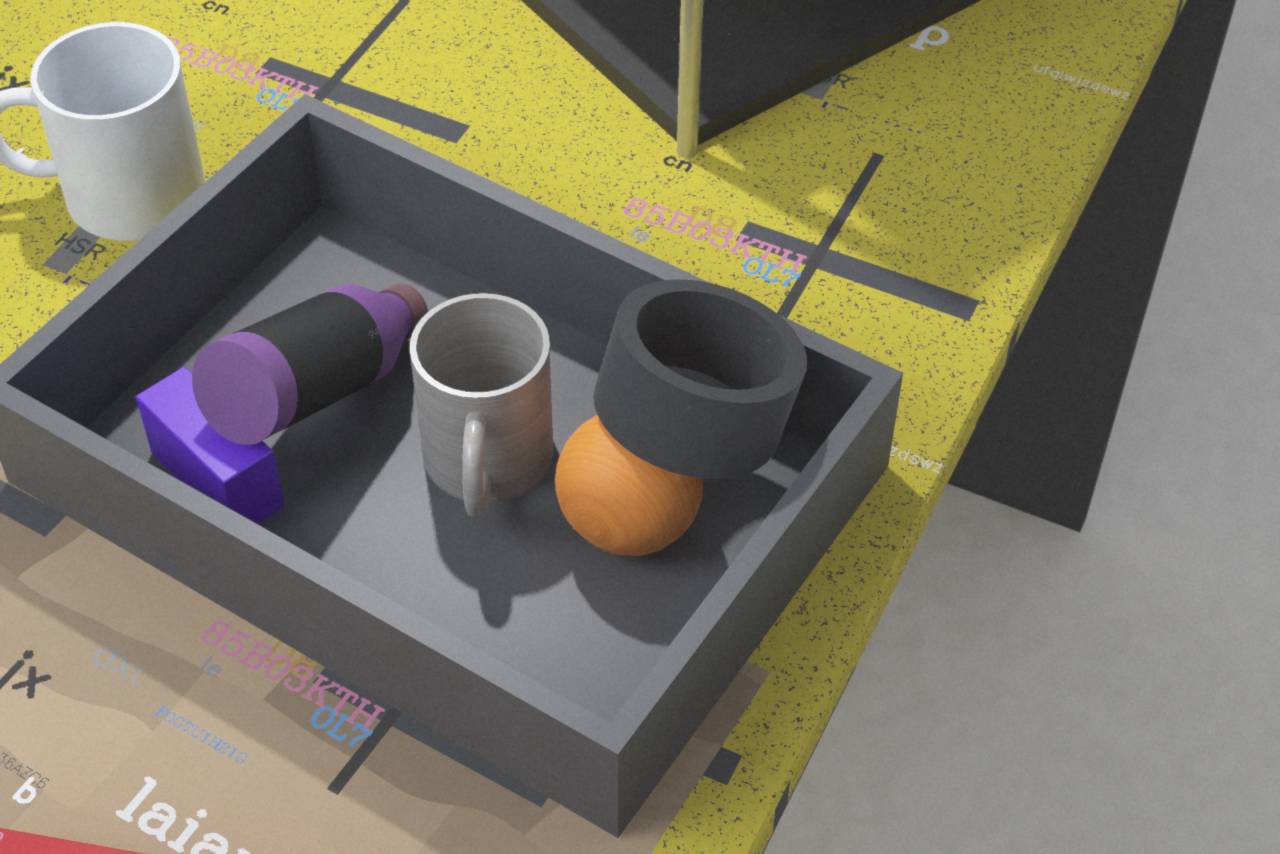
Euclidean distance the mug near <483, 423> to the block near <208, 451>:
14.0 cm
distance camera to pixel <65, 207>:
120.0 cm
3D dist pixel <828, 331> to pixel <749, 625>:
22.7 cm
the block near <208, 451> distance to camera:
102.0 cm
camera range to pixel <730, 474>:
98.6 cm
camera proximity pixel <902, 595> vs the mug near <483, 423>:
the mug near <483, 423>
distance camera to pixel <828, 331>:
114.2 cm
